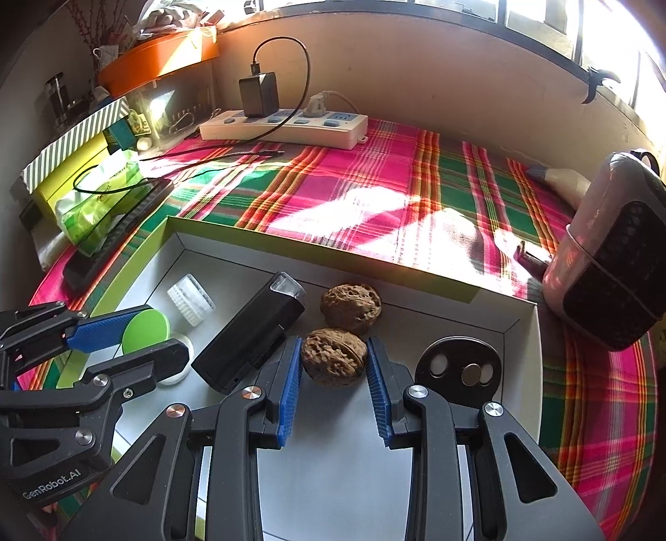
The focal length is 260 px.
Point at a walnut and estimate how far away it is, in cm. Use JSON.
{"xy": [334, 356], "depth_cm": 10.3}
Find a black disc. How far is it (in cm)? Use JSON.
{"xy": [461, 368], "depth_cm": 10.2}
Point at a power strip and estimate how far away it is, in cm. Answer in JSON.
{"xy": [336, 130], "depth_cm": 25.9}
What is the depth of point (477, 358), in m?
0.102
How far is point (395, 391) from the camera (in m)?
0.078
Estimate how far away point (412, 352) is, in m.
0.129
